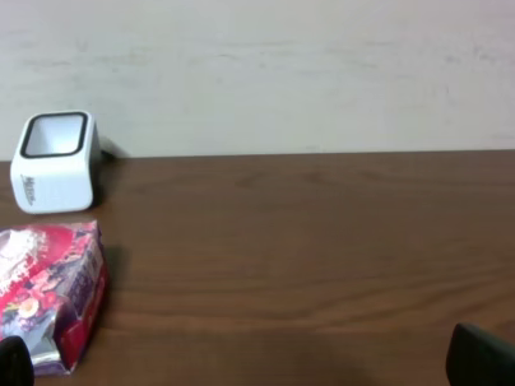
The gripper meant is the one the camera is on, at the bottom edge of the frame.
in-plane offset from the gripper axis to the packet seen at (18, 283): 0.150 meters left / 0.090 meters down
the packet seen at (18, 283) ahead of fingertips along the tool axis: 0.171 meters
